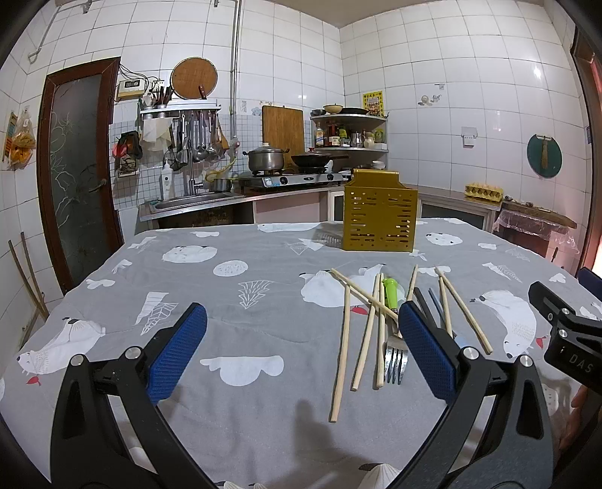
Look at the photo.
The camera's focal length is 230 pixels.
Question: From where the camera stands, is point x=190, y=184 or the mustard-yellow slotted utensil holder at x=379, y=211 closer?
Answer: The mustard-yellow slotted utensil holder at x=379, y=211

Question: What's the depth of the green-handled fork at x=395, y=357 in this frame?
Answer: Approx. 19.3 cm

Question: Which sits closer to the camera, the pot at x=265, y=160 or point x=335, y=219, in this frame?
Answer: The pot at x=265, y=160

